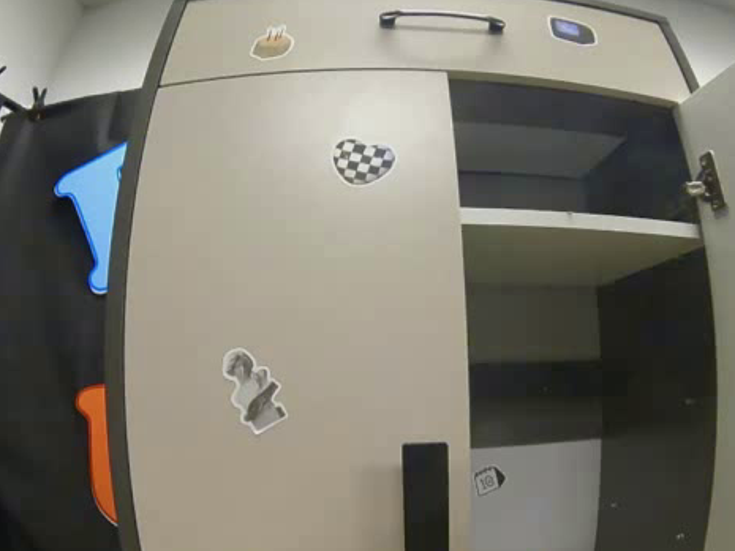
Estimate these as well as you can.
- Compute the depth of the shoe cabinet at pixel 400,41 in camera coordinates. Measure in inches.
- 17.1 in
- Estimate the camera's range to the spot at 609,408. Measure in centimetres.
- 61.0 cm
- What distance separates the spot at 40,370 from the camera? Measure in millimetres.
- 839 mm
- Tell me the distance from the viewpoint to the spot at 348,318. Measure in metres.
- 0.362 m
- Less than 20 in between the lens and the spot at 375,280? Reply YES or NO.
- YES
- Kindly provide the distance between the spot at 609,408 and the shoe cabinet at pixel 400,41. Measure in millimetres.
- 571 mm
